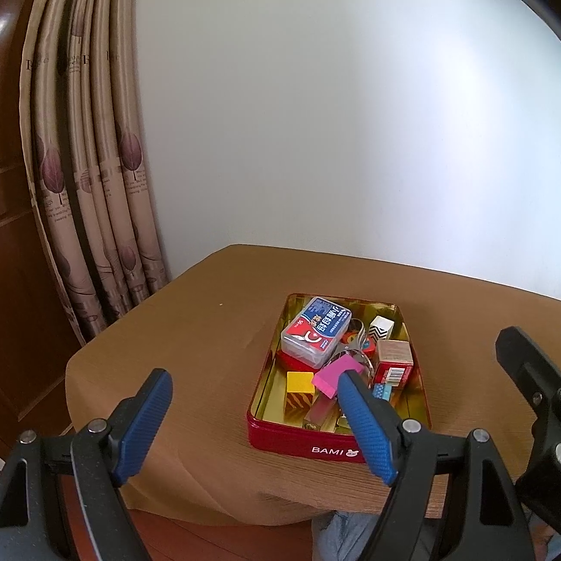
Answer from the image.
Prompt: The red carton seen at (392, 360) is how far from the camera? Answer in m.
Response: Around 0.275 m

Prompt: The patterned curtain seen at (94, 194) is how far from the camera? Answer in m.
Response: Around 0.681 m

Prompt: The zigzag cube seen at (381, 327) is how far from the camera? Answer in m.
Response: Around 0.355 m

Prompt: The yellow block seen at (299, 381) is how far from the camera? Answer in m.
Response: Around 0.276 m

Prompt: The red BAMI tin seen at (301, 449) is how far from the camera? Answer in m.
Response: Around 0.218 m

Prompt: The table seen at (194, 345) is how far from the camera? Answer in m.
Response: Around 0.402 m

